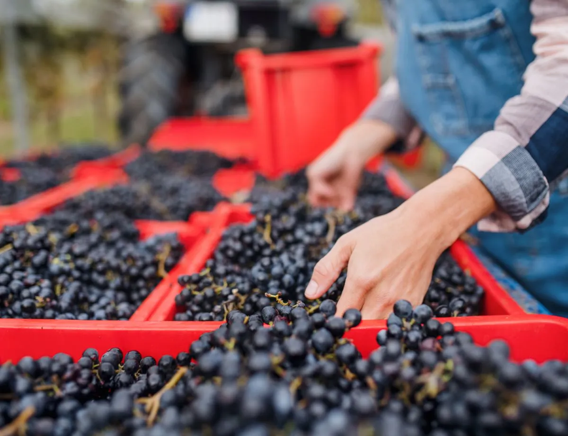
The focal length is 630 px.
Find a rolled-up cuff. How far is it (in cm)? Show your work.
Position in the image: (508, 181)
Edge pixels: (484, 133), (530, 227)
Apparent size = sqrt((530 - 484)^2 + (227 - 133)^2) = 105 px
True size: about 11.5 cm
Distance from the camera = focal length * true size / apparent size = 630 * 11.5 / 105 = 69.0 cm
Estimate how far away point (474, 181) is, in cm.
69.8
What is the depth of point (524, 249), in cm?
93.2
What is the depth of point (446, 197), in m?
0.69
